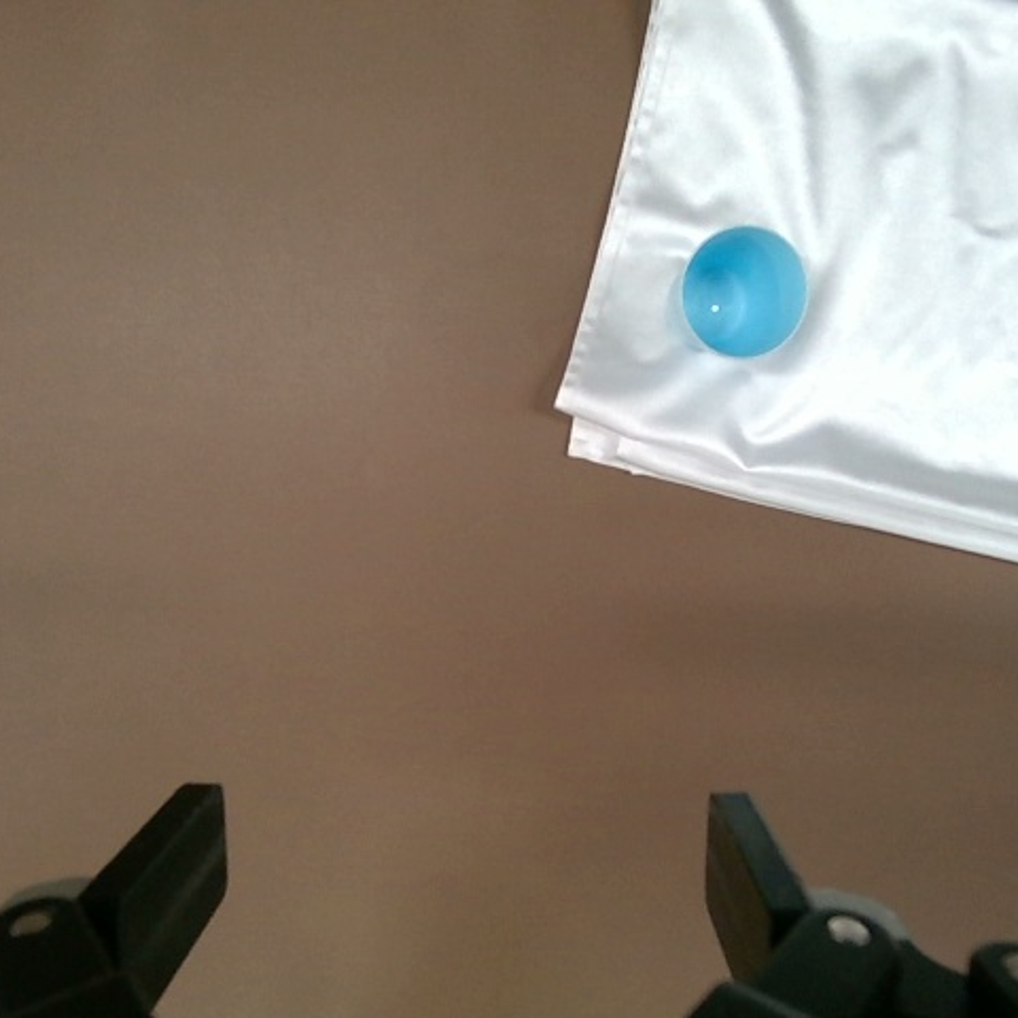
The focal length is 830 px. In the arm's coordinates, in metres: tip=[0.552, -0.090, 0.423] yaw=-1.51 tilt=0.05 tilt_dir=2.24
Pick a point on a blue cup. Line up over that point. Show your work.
Blue cup: at (747, 295)
Where the gripper would land: (531, 535)
Gap right in the picture ≈ 0.136 m
Gap up in the picture ≈ 0.153 m
Picture right, in the arm's axes = (cos(yaw), sin(yaw)) = (cos(-1.51), sin(-1.51)) = (0.061, -0.998)
Picture up, in the arm's axes = (-sin(yaw), cos(yaw)) = (0.998, 0.061)
Move = gap right * picture right + gap up * picture up = 0.136 * (0.061, -0.998) + 0.153 * (0.998, 0.061) = (0.161, -0.126) m
Goal = tip + move = (0.552, -0.090) + (0.161, -0.126) = (0.713, -0.216) m
Distance to move = sqrt(0.161^2 + (-0.126)^2) = 0.204 m
Already lined up (within 0.02 m)? 0.204 >= 0.02, so no
